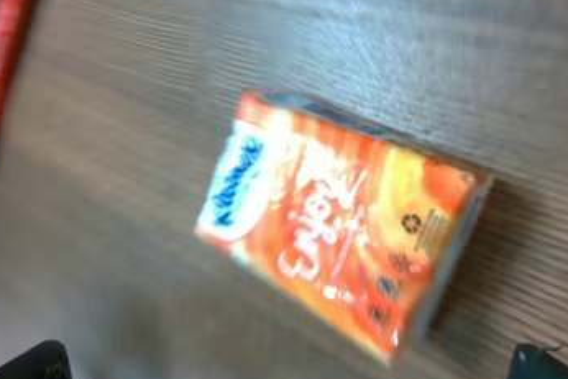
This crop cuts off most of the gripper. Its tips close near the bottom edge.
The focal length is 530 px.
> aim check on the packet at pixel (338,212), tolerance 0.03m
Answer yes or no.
Yes.
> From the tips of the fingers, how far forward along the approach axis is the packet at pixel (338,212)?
5.0cm.
